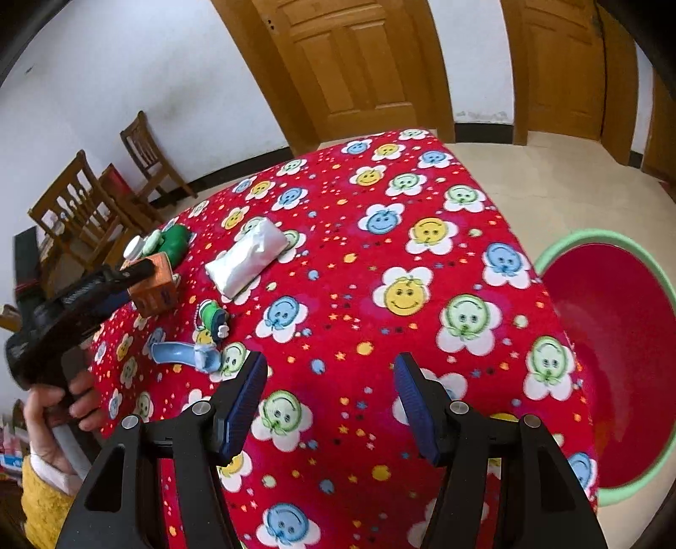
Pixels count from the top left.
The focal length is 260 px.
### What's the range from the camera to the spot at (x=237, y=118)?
129.4 cm

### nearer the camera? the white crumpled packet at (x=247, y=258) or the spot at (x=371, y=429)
the spot at (x=371, y=429)

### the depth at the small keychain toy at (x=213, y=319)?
18.4 cm

